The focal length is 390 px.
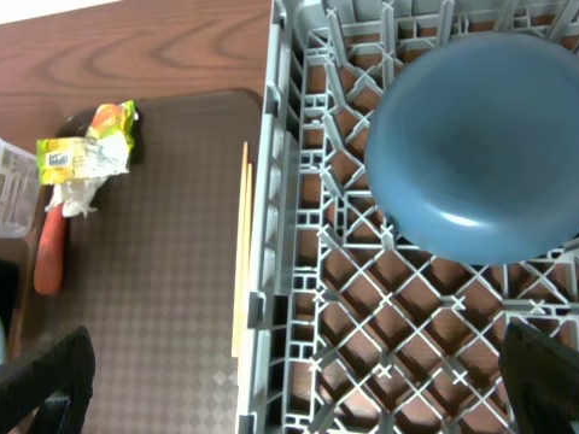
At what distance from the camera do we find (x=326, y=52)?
1.472 feet

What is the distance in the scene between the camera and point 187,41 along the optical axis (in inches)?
20.90

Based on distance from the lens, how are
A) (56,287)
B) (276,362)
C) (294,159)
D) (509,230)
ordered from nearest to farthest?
(509,230) < (276,362) < (294,159) < (56,287)

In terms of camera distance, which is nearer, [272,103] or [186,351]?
[272,103]

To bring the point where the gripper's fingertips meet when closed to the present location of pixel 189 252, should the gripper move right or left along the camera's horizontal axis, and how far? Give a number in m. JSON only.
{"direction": "left", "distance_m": 0.117}

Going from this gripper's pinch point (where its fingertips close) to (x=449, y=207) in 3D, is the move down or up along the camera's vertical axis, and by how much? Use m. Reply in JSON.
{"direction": "up", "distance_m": 0.041}

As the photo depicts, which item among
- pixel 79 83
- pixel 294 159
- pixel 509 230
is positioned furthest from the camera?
pixel 79 83

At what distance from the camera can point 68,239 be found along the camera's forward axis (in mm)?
507

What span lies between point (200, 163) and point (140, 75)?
174 millimetres

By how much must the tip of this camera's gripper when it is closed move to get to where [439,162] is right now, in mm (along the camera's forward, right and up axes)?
(199, 111, 76)

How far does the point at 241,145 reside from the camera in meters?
0.47

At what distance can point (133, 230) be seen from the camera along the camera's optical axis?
0.48 m

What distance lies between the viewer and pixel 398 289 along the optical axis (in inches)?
14.68

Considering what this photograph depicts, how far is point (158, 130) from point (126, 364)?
11.18 inches

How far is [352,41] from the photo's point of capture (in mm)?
448

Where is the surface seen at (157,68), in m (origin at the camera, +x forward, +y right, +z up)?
(0.535, -0.179, 0.203)

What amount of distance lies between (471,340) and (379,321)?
0.272ft

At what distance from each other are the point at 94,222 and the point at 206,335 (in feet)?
0.70

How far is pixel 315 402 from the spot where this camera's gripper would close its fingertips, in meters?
0.31

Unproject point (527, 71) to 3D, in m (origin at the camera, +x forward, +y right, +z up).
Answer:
(0.282, 0.177, 0.108)

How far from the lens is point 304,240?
1.364 feet

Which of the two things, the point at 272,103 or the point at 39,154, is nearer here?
the point at 272,103

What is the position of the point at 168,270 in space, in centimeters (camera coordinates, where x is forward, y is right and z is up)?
(45.8, -14.0, -6.2)

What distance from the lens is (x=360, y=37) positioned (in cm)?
44.6

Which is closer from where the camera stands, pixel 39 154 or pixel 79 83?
pixel 39 154

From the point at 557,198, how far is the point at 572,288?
11.4cm

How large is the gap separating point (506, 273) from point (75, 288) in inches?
18.99
